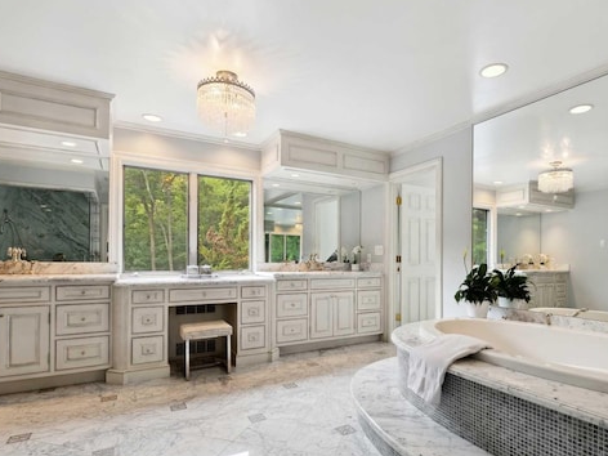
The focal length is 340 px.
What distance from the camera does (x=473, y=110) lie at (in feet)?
9.60

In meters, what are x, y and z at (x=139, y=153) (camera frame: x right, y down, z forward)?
(-1.65, -0.75, 3.67)

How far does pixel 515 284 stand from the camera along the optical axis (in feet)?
8.53

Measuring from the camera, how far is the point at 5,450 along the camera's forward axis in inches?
78.9

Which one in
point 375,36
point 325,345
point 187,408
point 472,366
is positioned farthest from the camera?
point 325,345

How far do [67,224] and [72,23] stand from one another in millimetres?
1934

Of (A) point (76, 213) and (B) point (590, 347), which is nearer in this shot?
(B) point (590, 347)

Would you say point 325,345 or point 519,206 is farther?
point 325,345

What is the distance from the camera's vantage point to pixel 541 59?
7.02 feet

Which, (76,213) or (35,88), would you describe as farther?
(76,213)

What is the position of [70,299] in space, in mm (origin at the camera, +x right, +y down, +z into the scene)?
(-1869, 585, 2913)

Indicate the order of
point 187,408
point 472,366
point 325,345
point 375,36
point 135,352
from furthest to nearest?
point 325,345
point 135,352
point 187,408
point 375,36
point 472,366

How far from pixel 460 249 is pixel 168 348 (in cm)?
290

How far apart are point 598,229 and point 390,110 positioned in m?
1.86

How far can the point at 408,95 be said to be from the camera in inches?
108

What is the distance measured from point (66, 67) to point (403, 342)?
2998mm

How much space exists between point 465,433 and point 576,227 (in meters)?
1.86

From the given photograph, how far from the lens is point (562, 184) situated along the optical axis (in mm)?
2540

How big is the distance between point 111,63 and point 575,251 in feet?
11.9

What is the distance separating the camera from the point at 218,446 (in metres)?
1.97

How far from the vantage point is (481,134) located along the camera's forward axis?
3.03 m

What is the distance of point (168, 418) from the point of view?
234cm

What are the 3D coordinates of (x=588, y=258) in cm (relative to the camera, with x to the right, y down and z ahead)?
(211, 23, 237)
